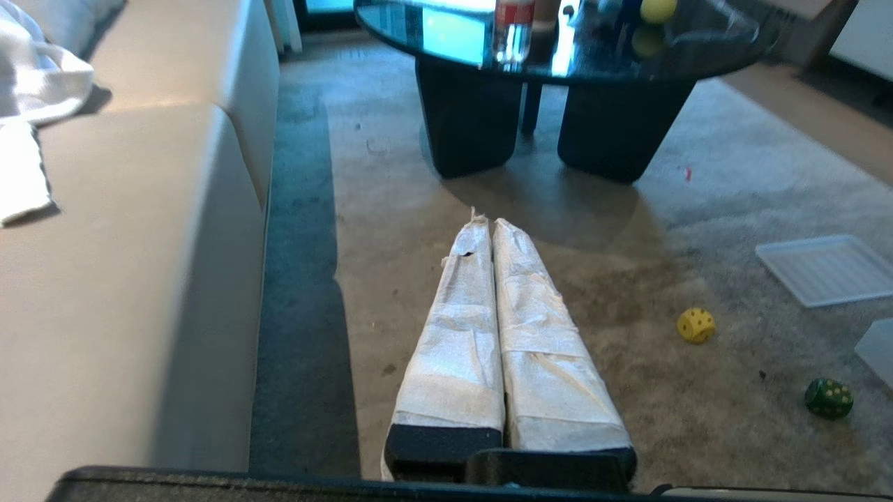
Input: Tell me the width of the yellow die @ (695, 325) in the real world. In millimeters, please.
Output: 68 millimeters, roughly.
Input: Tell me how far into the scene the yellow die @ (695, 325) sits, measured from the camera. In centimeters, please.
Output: Estimated at 86.3 centimeters.
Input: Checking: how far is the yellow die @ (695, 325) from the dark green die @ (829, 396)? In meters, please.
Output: It comes to 0.224 meters.
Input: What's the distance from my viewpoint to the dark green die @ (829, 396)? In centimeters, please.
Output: Roughly 75.3 centimeters.
